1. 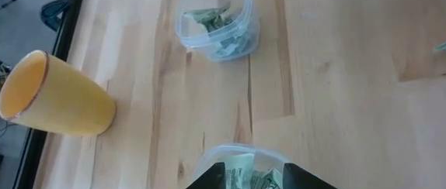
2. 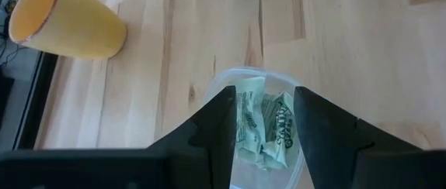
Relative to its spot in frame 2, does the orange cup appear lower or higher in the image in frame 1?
lower
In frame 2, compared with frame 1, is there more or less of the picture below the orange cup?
more
